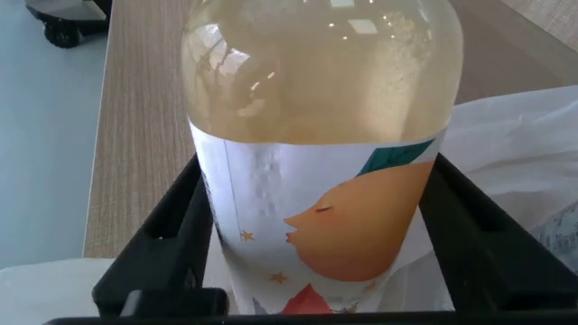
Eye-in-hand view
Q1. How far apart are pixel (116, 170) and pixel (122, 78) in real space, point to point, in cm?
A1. Roughly 11.4 cm.

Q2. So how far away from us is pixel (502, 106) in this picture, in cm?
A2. Looks like 20.6 cm.

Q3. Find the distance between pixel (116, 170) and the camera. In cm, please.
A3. 23.0 cm, roughly.

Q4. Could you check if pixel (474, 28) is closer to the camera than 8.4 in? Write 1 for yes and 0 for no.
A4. 0

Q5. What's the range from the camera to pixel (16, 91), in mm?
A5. It's about 1103 mm away.

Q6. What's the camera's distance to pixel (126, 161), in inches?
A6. Somewhere near 9.2 in.

